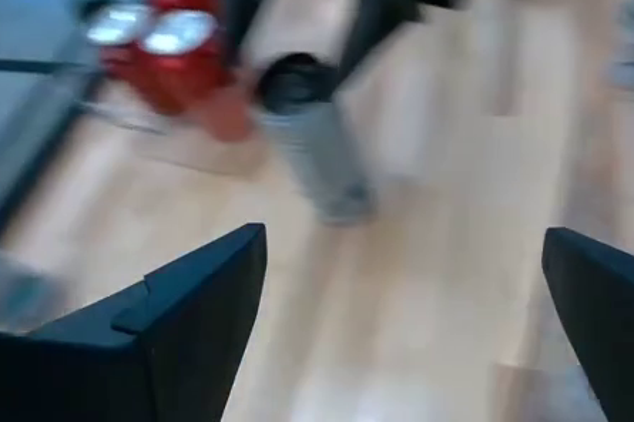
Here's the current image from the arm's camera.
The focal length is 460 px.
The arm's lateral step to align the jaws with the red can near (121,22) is 23.1 cm to the left.
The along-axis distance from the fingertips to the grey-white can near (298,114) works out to 18.0 cm.
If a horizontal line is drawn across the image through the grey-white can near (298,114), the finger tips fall below it.
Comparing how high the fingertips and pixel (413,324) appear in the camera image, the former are higher.
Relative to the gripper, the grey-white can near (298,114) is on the left.
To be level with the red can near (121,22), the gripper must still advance 33.6 cm.
